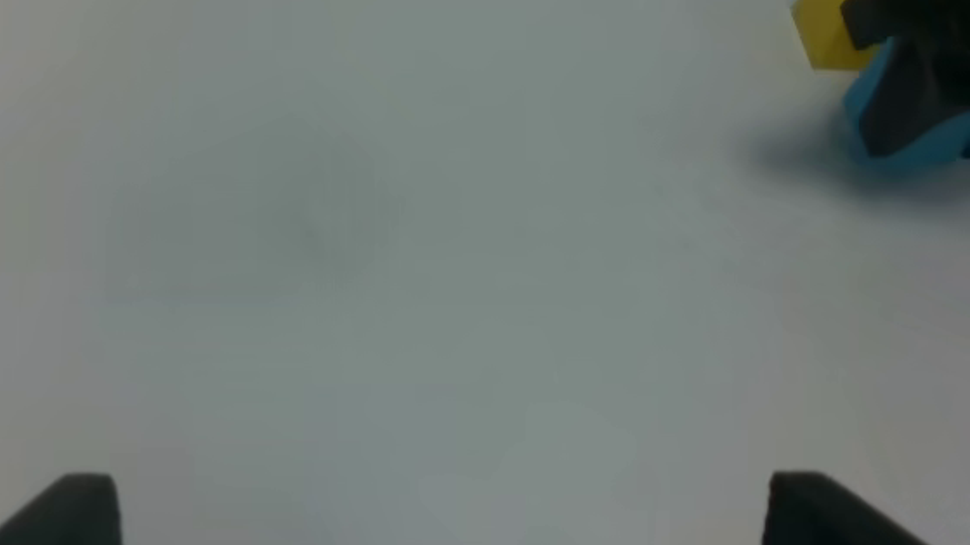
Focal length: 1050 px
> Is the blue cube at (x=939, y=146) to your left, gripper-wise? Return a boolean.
False
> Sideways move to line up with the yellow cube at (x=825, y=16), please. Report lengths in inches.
7.3 inches right, roughly.
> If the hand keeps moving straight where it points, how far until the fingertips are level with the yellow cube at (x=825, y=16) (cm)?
About 39.5 centimetres, forward only.
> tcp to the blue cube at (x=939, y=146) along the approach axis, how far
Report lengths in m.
The blue cube at (x=939, y=146): 0.316 metres.
